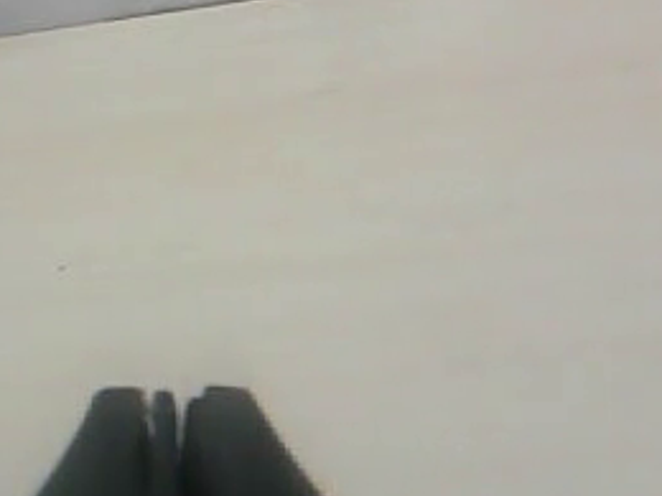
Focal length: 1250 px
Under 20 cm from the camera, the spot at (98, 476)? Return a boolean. true
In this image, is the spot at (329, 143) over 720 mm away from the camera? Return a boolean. false
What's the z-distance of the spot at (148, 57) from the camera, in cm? 63.5 cm
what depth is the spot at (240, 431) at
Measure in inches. 4.1 in
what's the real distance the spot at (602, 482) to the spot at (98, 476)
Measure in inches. 11.8 in
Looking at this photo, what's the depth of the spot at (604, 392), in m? 0.405 m
